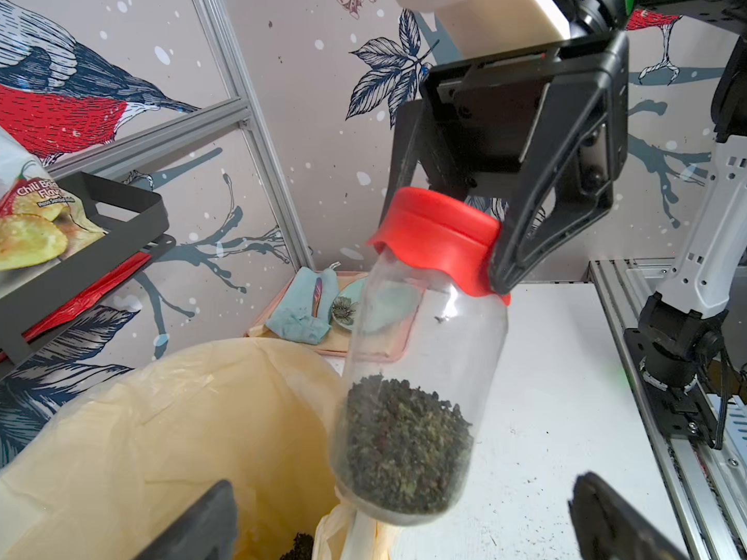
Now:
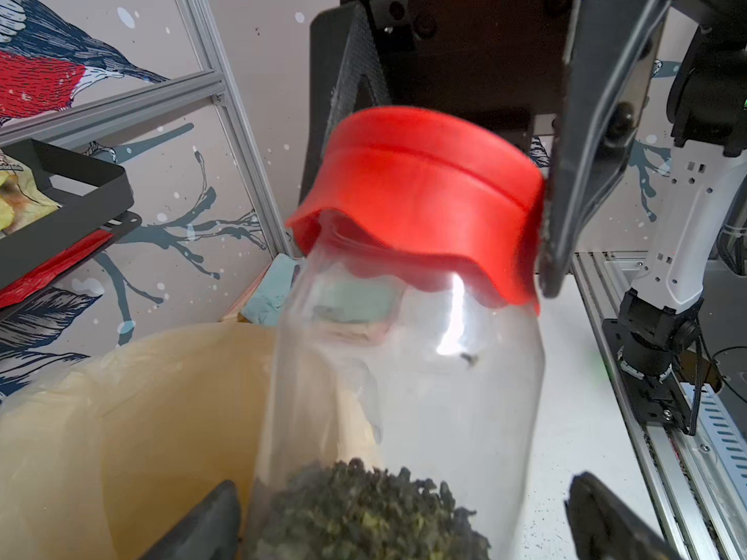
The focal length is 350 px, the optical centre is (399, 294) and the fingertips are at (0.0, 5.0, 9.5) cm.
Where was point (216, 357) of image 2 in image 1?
[242, 369]
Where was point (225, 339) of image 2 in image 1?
[251, 352]
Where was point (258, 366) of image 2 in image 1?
[280, 376]
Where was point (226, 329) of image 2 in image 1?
[251, 343]
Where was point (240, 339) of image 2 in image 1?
[264, 351]
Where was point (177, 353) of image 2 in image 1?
[208, 366]
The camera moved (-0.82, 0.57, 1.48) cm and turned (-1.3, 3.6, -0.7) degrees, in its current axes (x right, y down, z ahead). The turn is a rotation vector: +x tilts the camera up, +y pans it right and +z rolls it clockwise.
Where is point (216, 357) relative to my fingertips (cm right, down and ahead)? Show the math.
In image 1: (242, 369)
Lens distortion: small
Without the rotation = (242, 369) rotated by (1.3, -3.6, 0.7) degrees = (215, 361)
Disparity in y = 361 - 357 = 4 px, too small to triangulate
Depth ≈ 29.4 cm
Right of the camera ≈ -15.4 cm
Down from the camera ≈ 5.0 cm
From the fingertips = (right, down, depth) - fingertips = (-15.4, 5.0, 29.4) - (0.0, 5.0, 9.5) = (-15.4, 0.0, 19.9) cm
Is that point where the fingertips would close? no
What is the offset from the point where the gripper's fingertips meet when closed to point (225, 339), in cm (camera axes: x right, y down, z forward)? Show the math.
In image 1: (251, 352)
Lens distortion: small
Without the rotation = (251, 352) rotated by (1.3, -3.6, 0.7) degrees = (224, 343)
Disparity in y = 343 - 339 = 4 px, too small to triangulate
Depth ≈ 28.7 cm
Right of the camera ≈ -14.2 cm
Down from the camera ≈ 3.4 cm
From the fingertips = (right, down, depth) - fingertips = (-14.2, 3.4, 28.7) - (0.0, 5.0, 9.5) = (-14.2, -1.6, 19.2) cm
Is that point where the fingertips would close? no
